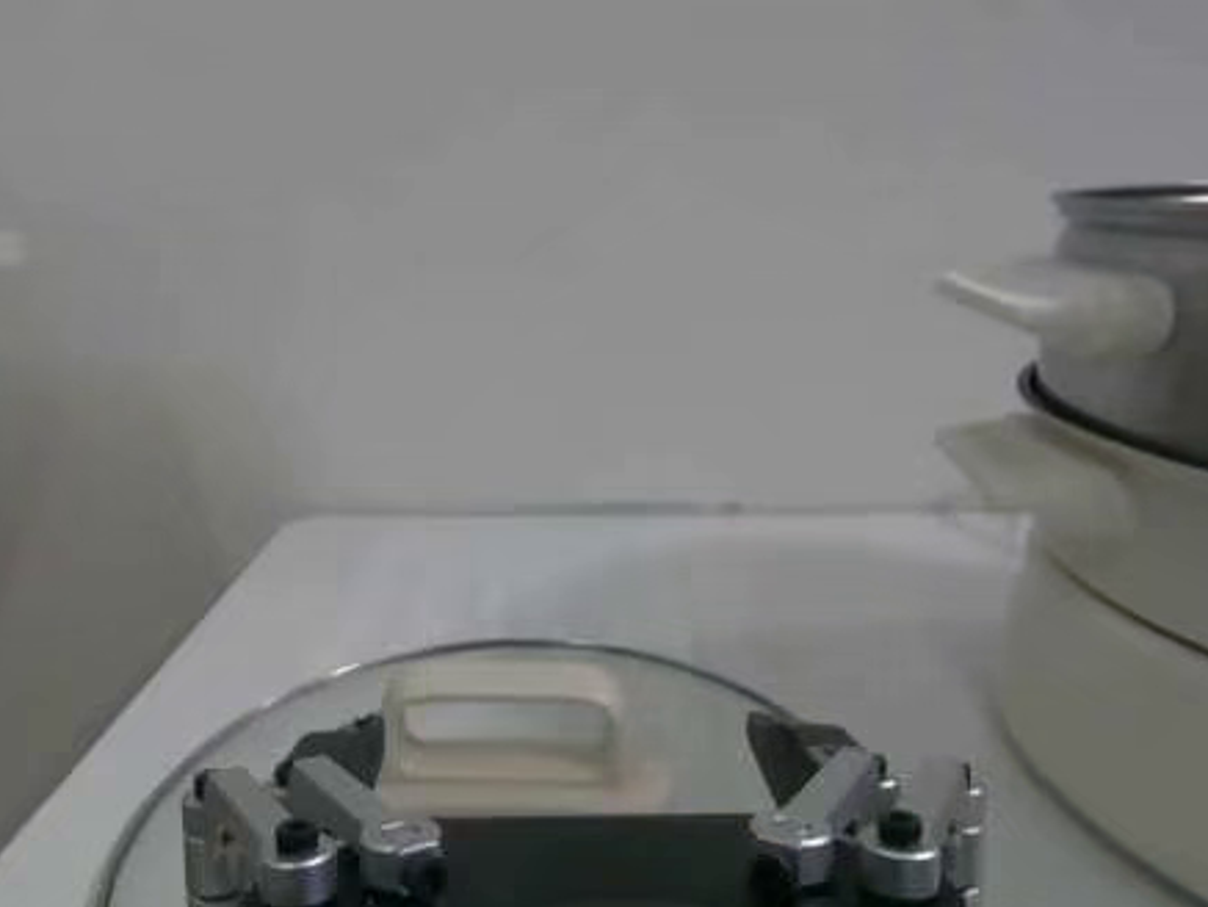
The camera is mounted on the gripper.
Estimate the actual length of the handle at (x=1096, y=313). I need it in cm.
8.0 centimeters

